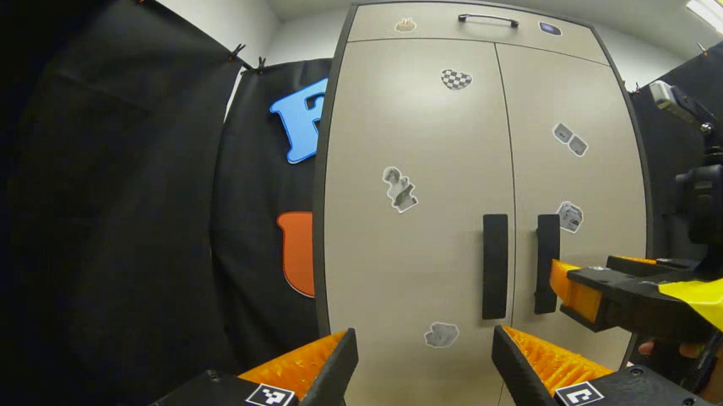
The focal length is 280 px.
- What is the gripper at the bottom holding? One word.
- Nothing
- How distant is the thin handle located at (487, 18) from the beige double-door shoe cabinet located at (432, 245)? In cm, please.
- Around 46.1 cm.
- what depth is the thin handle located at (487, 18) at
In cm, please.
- Around 34.2 cm.
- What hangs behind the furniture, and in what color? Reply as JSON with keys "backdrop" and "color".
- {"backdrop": "fabric sheet", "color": "black"}
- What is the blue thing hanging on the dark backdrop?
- A large letter-shaped decoration
